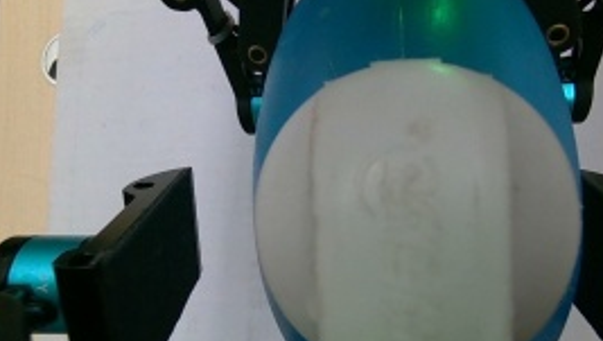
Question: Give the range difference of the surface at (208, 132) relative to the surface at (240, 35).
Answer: 29.2 centimetres

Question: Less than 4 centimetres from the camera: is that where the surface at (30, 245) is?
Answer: no

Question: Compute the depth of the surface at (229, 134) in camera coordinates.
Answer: 42.1 centimetres

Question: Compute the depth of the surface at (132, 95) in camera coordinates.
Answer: 44.6 centimetres

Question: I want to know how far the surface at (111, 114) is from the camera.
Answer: 44.8 centimetres

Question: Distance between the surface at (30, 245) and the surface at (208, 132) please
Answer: 34.7 centimetres

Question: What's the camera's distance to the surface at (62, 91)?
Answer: 46.2 centimetres

